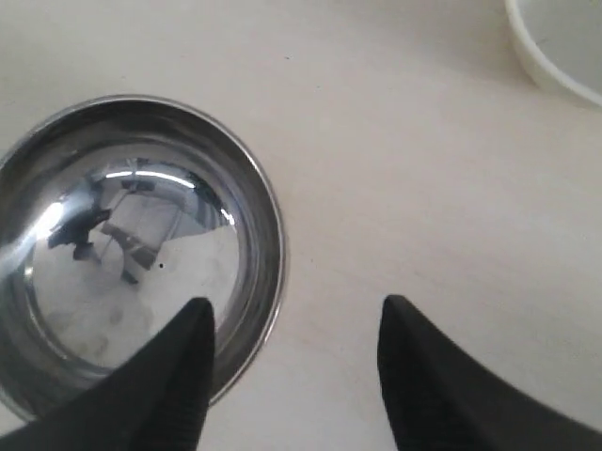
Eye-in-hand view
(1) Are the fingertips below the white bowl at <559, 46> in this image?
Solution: yes
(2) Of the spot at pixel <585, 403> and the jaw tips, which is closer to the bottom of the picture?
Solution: the spot at pixel <585, 403>
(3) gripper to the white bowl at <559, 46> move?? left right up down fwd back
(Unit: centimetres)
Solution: 13.6 centimetres right, 6.5 centimetres up, 15.3 centimetres forward
